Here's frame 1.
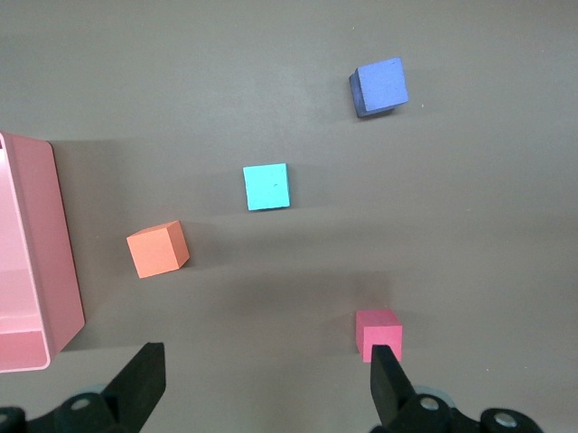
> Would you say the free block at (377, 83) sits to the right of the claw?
Yes.
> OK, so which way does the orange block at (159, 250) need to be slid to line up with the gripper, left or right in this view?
Right.
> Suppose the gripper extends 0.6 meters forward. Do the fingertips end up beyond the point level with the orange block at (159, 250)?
Yes.
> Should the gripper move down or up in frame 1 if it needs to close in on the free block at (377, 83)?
Up.
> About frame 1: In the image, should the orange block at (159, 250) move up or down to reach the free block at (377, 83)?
Up.
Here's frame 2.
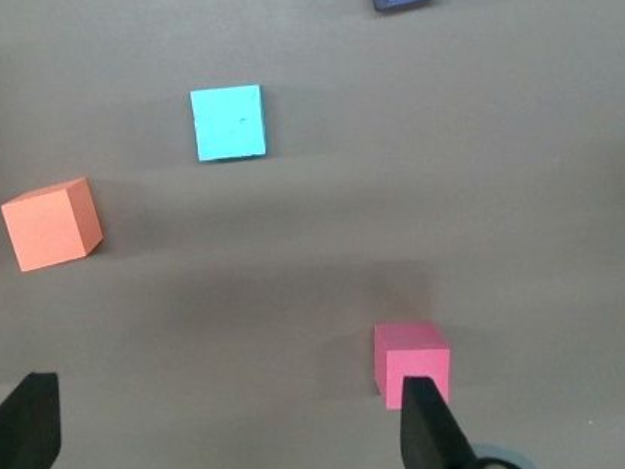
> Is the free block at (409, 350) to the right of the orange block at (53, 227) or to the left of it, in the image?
Right.
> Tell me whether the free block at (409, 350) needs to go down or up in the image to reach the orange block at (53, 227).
Up.
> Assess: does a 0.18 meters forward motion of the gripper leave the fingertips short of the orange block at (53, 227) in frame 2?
Yes.
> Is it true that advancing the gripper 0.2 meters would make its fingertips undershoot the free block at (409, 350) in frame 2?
Yes.
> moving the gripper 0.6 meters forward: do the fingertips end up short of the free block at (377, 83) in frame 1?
No.
